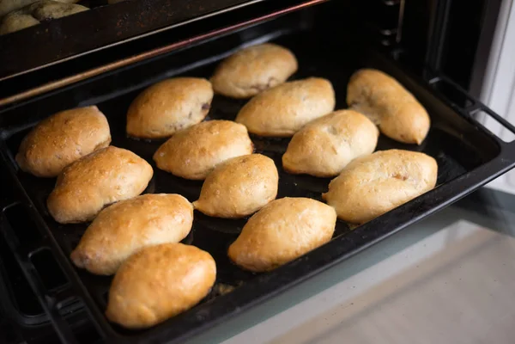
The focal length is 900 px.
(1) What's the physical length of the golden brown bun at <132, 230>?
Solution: 11.0 centimetres.
